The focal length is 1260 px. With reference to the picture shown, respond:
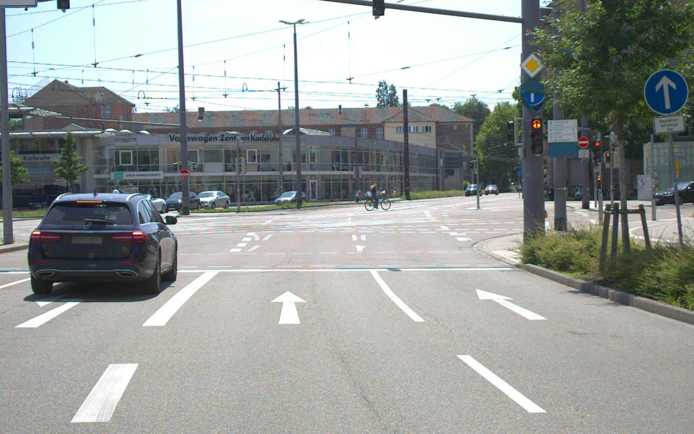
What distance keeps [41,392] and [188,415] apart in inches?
62.2

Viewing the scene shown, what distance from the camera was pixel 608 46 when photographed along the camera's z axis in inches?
783

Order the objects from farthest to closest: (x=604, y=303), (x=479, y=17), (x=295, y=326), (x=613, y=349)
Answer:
(x=479, y=17) → (x=604, y=303) → (x=295, y=326) → (x=613, y=349)

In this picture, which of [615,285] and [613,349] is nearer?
[613,349]

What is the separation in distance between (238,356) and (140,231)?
6.35m

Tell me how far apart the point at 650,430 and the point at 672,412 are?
663 mm

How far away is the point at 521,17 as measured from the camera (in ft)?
94.2

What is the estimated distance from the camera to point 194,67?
75398 mm

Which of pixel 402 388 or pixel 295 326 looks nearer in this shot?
pixel 402 388

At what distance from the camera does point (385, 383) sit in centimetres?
1010

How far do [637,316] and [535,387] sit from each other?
5.90 metres

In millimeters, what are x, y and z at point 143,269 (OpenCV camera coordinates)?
(-2846, 722, 17575)

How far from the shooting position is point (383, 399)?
30.5 feet

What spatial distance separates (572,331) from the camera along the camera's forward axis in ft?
44.8

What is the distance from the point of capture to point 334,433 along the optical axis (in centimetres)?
809

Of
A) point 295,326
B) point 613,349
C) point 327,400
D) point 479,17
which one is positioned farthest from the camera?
point 479,17

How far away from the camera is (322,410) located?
8.73m

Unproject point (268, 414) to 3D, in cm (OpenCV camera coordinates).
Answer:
(-54, 134, 863)

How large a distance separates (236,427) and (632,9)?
13658mm

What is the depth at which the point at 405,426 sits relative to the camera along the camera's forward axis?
8290 mm

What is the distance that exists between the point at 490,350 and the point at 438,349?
50 centimetres

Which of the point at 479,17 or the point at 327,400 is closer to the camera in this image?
the point at 327,400

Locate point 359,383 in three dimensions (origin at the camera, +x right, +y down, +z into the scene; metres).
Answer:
(0.10, 1.33, 10.14)
